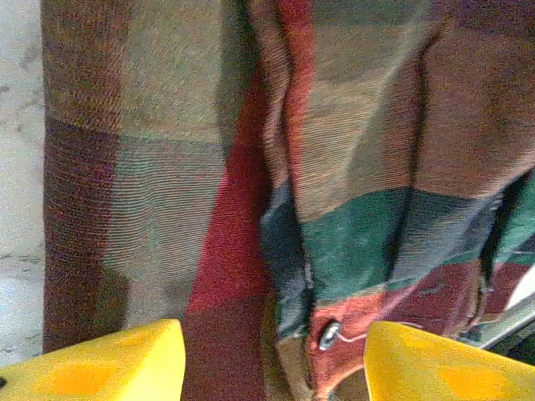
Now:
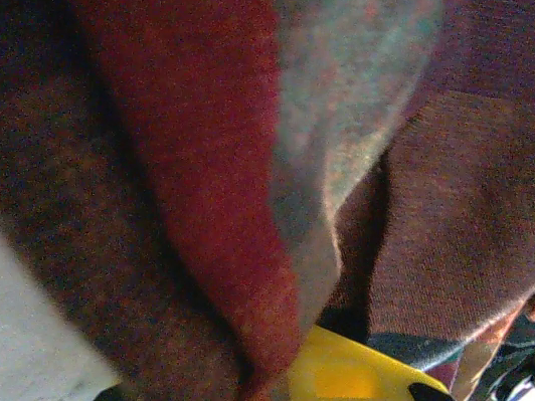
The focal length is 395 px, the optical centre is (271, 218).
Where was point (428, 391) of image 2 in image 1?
on the gripper
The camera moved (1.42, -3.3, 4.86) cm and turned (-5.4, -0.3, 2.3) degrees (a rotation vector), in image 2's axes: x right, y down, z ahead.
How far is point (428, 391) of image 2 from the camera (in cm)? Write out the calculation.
Match in image 1: it moves with the camera, so can't triangulate
Depth by eye ≈ 6.2 cm
